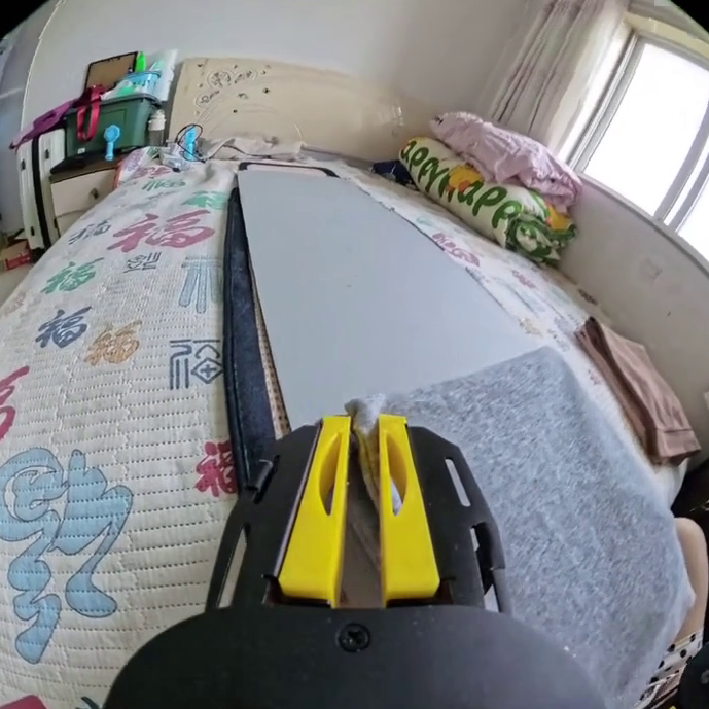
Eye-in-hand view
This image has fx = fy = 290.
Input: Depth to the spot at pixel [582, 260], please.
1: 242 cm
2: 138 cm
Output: 2: 138 cm
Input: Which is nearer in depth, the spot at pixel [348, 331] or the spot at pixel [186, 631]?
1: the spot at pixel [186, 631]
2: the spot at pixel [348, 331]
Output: 1: the spot at pixel [186, 631]
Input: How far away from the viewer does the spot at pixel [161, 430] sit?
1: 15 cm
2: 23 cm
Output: 2: 23 cm
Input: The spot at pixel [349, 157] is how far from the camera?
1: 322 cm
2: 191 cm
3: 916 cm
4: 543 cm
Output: 2: 191 cm
